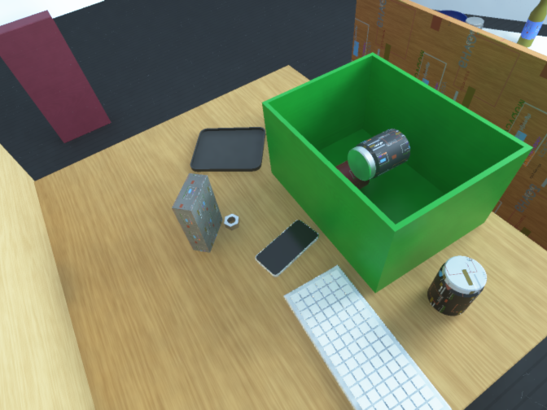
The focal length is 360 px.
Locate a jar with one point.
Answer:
[457, 285]

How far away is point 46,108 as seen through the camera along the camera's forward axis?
2.345 metres

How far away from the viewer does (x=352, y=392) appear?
1.941 feet

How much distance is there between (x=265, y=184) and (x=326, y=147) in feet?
0.654

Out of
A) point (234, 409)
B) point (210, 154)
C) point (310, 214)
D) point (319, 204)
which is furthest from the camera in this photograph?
point (210, 154)

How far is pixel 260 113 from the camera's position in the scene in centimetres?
109.0

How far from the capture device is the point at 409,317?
26.59 inches

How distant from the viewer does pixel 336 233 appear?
0.740 metres

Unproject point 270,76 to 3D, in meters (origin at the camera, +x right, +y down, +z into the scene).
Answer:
(-0.009, -0.433, 1.206)

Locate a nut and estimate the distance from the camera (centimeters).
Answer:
(230, 219), 84.4 centimeters

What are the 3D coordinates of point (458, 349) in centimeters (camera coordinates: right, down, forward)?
(32.4, 25.3, 63.5)

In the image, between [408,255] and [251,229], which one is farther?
[251,229]

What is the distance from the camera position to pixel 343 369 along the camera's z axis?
0.614 metres

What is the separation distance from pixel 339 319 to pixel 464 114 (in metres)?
0.455

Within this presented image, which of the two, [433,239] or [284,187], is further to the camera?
[284,187]

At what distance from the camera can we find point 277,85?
1171mm

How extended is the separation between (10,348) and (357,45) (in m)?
1.353

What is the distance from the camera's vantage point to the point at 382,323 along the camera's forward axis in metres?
0.659

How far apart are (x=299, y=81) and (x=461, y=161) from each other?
2.000ft

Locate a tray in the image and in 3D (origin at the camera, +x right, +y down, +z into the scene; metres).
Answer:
(229,150), at (-0.124, -0.154, 0.999)
